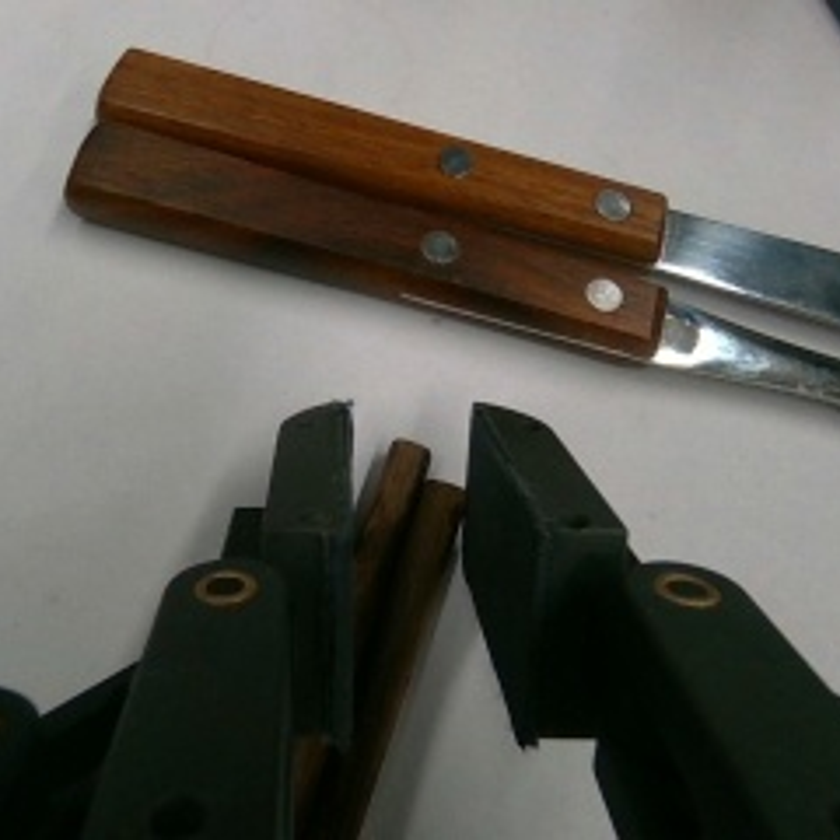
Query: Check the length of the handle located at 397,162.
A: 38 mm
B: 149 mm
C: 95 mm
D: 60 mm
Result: C: 95 mm
